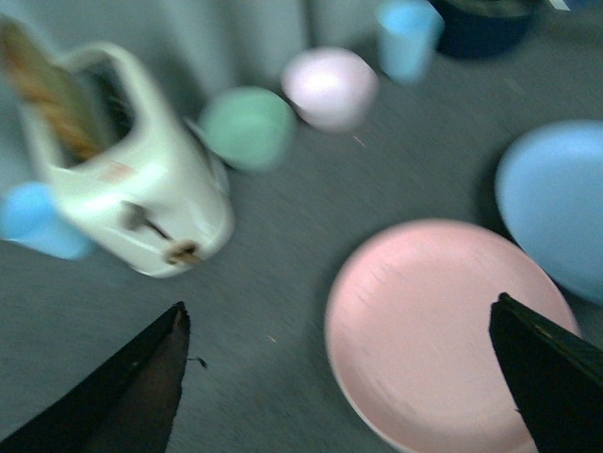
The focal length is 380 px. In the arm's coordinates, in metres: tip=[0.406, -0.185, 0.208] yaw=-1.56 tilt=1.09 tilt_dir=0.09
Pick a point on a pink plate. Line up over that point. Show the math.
Pink plate: pixel (415, 367)
Going straight down, the gripper lands at: (349, 422)
Offset right in the picture ≈ 0.068 m
Offset up in the picture ≈ 0.047 m
Picture right, in the arm's axes = (cos(yaw), sin(yaw)) = (cos(-1.56), sin(-1.56)) = (0.011, -1.000)
Picture up, in the arm's axes = (-sin(yaw), cos(yaw)) = (1.000, 0.011)
Move = offset right × picture right + offset up × picture up = 0.068 × (0.011, -1.000) + 0.047 × (1.000, 0.011) = (0.048, -0.067) m
Goal = tip + move = (0.406, -0.185) + (0.048, -0.067) = (0.454, -0.252) m
Distance to move = √(0.048² + (-0.067)²) = 0.082 m
Lined up to begin with (within 0.02 m)? 0.082 ≥ 0.02, so no
